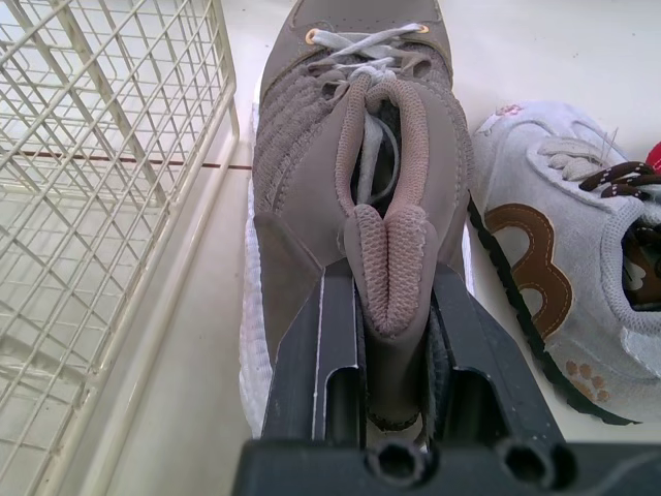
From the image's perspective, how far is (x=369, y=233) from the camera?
0.253ft

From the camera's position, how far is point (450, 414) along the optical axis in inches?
2.52

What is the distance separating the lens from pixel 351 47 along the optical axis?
5.58 inches

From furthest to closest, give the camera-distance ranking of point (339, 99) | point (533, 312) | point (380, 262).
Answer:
point (533, 312) → point (339, 99) → point (380, 262)

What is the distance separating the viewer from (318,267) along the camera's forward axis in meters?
0.095

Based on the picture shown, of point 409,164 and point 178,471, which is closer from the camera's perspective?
point 409,164

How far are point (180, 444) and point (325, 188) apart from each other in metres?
0.112

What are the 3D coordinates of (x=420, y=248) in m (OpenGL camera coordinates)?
(0.016, 0.000, -0.074)

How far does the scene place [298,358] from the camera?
0.205 ft

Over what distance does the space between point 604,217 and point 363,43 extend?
103 mm

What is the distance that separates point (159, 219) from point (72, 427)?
9.1 centimetres

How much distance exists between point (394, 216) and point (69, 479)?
0.146m

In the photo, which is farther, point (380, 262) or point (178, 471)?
point (178, 471)

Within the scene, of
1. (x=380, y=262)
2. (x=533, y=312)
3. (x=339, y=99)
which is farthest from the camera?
(x=533, y=312)

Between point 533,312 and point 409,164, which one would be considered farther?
point 533,312

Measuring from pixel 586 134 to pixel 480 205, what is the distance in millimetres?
57

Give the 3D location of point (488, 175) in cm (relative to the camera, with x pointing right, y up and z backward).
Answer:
(7.8, 3.7, -20.2)

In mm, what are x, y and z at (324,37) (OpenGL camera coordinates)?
(-3, 76, -144)

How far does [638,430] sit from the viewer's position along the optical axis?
0.148 m

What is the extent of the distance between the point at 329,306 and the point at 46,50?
0.369 feet

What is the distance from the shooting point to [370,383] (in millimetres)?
73

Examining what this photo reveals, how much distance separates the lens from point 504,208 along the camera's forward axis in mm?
187

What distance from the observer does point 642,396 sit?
0.140m
